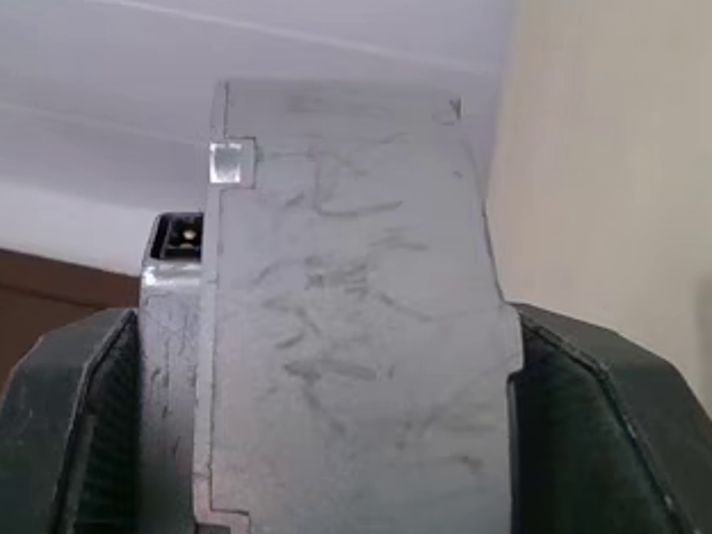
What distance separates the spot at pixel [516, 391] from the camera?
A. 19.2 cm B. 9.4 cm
B
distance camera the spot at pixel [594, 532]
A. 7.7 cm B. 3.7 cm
A
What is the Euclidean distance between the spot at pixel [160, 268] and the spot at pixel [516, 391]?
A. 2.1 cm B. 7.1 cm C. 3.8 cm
C
